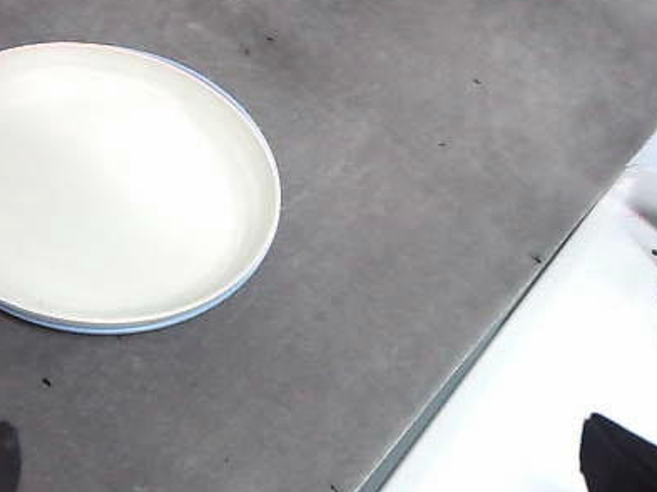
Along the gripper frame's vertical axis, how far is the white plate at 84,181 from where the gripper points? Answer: Down 4.4 cm.
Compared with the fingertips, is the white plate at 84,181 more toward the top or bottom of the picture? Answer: Top.
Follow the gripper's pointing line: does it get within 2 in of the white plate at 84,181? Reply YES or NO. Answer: NO.
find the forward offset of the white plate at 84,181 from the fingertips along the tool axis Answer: 33.0 cm.
